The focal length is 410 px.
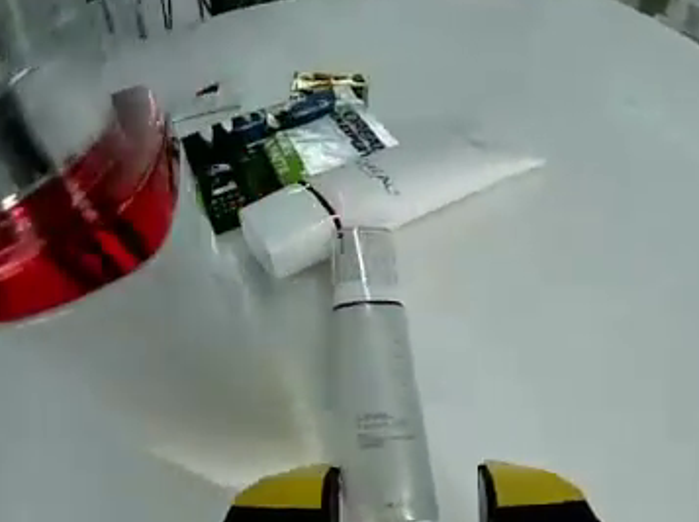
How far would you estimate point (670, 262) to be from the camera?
185 mm

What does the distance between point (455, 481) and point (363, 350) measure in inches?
2.32

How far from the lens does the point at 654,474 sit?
0.116 m

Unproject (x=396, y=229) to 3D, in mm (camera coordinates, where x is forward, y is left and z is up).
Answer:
(210, -24, 16)

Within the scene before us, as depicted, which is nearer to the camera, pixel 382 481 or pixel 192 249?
pixel 382 481

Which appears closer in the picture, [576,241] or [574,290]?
[574,290]

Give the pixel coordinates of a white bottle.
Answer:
(372, 374)

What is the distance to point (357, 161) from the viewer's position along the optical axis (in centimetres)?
21.1

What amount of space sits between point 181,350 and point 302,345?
57mm

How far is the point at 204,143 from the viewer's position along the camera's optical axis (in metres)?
0.275

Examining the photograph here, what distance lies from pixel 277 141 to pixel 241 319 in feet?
0.442

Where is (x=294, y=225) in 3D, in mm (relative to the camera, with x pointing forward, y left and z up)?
(180, 24, 15)

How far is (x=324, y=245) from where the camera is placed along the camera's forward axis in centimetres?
18.1

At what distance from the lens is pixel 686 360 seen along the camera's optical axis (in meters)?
0.146

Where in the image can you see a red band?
(83, 231)

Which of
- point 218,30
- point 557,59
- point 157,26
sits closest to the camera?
point 557,59

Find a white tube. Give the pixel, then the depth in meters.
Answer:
(396, 184), 0.197 meters

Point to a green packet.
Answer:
(269, 149)

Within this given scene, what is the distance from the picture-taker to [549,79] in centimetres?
33.4

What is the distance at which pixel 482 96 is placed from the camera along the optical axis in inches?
11.99

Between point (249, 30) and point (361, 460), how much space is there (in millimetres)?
511
